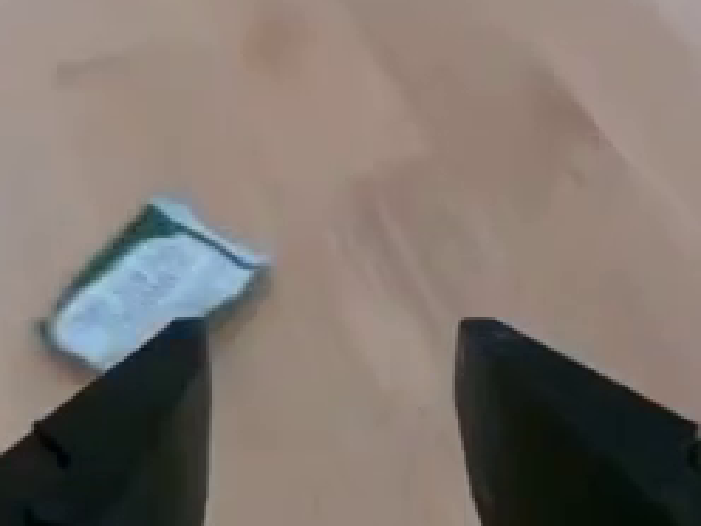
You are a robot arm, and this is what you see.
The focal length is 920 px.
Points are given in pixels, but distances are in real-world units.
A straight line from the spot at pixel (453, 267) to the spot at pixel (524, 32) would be 9.4 cm long.
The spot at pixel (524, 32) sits 28.1 cm from the camera.
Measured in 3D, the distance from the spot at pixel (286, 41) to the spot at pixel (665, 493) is 21.8 cm.
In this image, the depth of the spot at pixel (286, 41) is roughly 26.7 cm.
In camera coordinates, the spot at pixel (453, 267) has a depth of 22.7 cm.
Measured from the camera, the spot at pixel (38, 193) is 22.3 cm away.
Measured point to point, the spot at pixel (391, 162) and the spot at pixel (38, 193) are 9.2 cm apart.
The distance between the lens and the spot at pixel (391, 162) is 24.4 cm.
